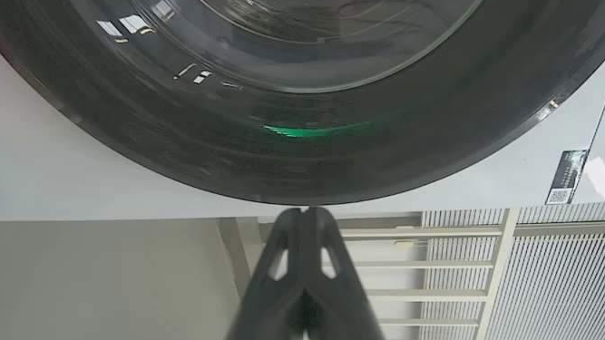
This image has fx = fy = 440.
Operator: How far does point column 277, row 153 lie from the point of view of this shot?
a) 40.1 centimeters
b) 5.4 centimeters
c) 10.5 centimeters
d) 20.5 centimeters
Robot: a
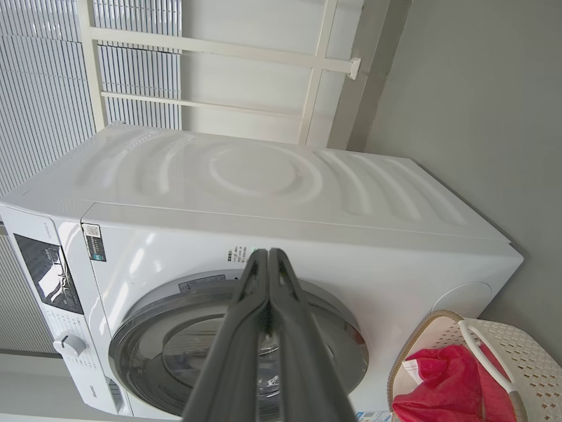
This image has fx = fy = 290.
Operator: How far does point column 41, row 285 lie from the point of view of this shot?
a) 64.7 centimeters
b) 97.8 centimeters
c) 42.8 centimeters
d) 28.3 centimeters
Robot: c
